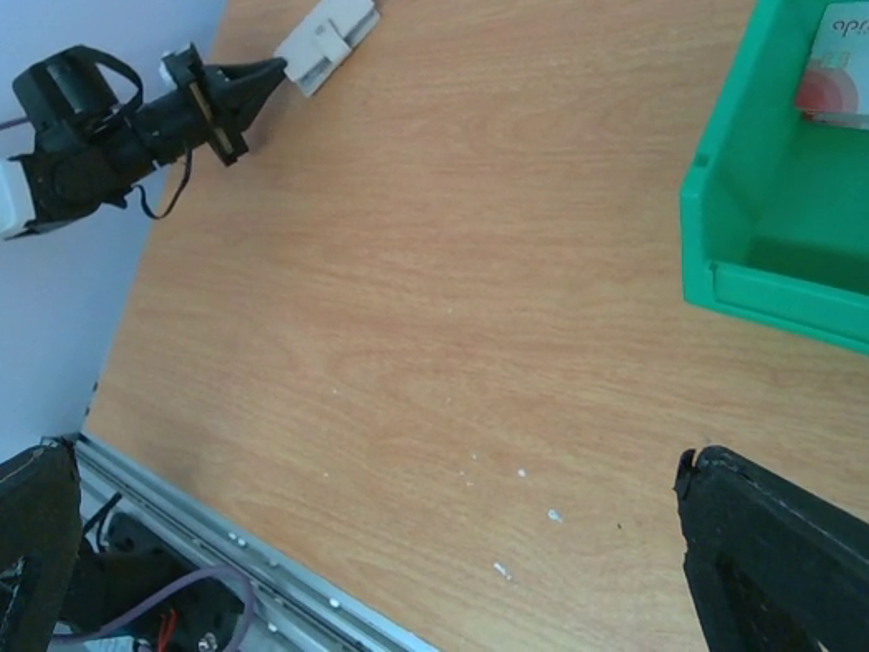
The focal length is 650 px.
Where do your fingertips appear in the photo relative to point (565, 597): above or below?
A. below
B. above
B.
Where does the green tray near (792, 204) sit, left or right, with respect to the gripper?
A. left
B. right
B.
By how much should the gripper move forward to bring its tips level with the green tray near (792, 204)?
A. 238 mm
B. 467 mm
A.
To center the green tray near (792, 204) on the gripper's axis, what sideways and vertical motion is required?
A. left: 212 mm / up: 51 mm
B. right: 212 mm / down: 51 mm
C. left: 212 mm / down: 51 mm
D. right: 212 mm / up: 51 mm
B.
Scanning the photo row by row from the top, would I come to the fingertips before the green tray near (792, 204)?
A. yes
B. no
B.
